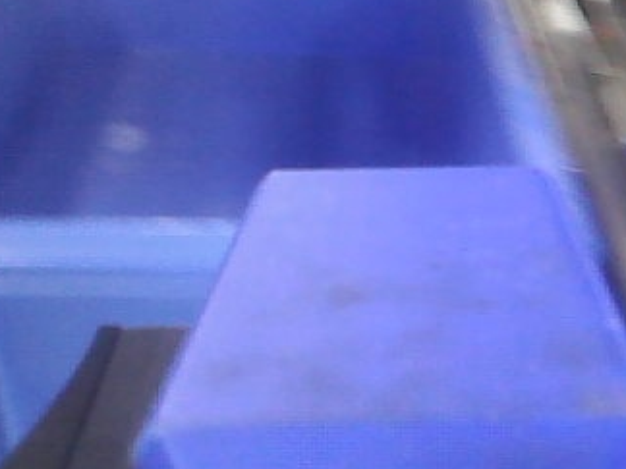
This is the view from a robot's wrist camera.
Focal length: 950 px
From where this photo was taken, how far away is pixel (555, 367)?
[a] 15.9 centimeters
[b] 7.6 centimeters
b
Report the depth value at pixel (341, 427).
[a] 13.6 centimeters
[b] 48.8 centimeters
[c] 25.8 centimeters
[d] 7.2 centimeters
d
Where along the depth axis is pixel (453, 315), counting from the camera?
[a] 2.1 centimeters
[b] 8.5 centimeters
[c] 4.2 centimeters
b
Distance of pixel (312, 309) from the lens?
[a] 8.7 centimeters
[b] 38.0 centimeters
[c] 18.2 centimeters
a
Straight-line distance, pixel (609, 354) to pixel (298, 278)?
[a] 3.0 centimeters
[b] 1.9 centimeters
a
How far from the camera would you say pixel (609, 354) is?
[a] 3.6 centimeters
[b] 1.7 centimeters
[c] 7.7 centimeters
c
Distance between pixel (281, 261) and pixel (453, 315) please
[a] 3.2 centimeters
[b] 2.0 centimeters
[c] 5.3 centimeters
b
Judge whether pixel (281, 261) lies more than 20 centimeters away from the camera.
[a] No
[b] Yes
a
